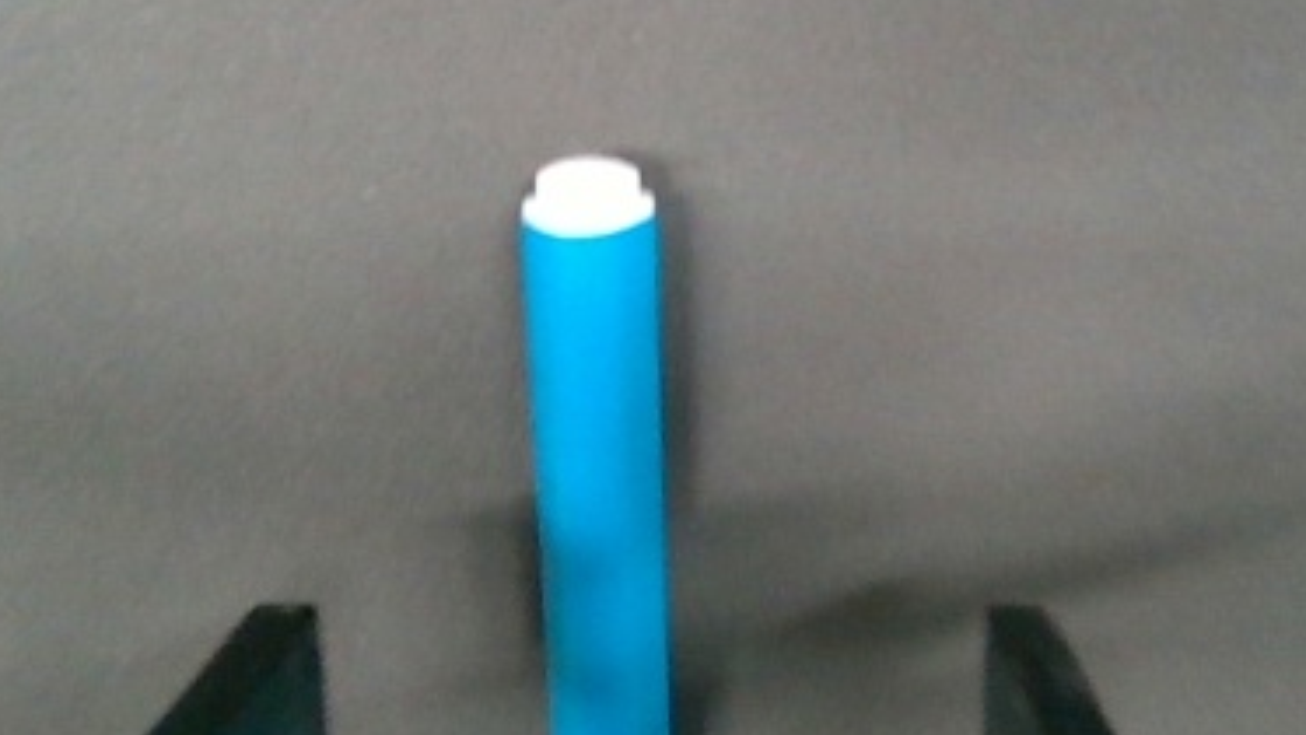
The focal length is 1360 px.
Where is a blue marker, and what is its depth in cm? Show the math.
Position in the image: (600, 537)
Edge pixels: (539, 593), (668, 590)
Size in the image = sqrt((668 - 539)**2 + (593 - 590)**2) = 129 px
True size ~ 1.5 cm
Distance from the camera = focal length * true size / size in the image = 1360 * 1.5 / 129 = 15.8 cm
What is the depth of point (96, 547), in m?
0.171
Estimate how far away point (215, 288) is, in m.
0.162
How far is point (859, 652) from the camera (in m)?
0.171
